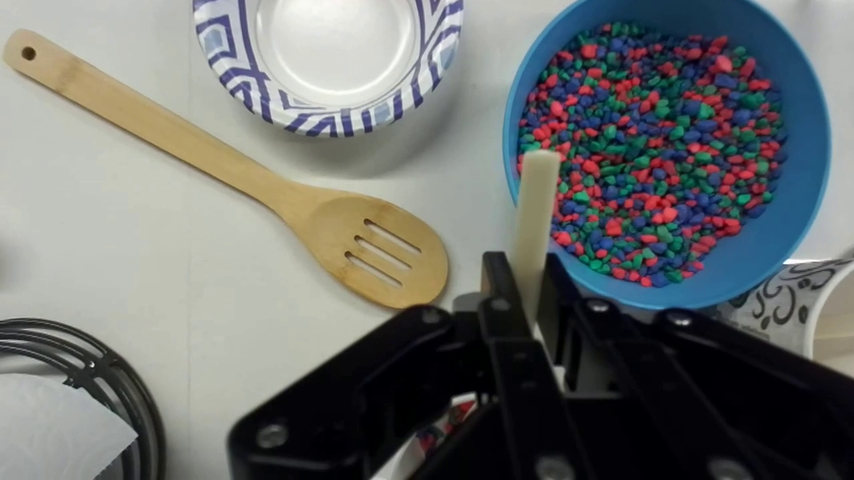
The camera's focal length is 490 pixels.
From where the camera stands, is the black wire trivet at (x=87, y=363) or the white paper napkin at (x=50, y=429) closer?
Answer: the white paper napkin
